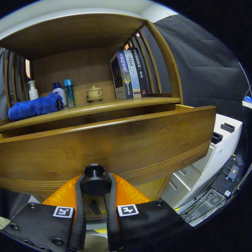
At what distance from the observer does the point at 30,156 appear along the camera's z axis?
0.351 feet

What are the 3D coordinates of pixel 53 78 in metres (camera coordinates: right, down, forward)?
(-0.359, -0.294, 0.462)

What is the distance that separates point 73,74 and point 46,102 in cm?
33.4

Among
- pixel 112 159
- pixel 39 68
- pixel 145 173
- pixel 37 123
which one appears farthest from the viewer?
pixel 39 68

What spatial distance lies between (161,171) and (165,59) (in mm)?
344

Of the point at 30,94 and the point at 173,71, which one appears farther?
the point at 30,94

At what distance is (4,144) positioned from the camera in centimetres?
8.9

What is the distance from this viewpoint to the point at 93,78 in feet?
1.753

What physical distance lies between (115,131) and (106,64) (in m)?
0.560

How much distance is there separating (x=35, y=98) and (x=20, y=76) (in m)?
0.144

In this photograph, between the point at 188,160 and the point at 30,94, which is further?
the point at 30,94

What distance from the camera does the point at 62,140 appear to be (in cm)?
11.8

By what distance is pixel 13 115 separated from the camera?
0.706ft

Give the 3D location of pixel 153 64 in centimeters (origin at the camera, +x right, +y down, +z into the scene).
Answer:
(11.7, -25.4, 35.5)

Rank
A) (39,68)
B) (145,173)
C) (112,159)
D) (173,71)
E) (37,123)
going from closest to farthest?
(112,159) < (145,173) < (37,123) < (173,71) < (39,68)

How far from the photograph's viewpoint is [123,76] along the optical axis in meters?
0.415

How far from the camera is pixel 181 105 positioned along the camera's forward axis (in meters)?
0.276

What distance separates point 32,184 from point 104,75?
23.88 inches

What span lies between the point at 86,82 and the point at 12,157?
0.534m

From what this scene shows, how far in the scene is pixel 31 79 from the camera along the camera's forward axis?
0.389 meters

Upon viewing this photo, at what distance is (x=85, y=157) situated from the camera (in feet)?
0.435

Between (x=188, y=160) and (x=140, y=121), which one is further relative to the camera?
(x=188, y=160)

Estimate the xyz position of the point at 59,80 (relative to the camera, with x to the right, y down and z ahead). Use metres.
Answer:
(-0.326, -0.282, 0.477)
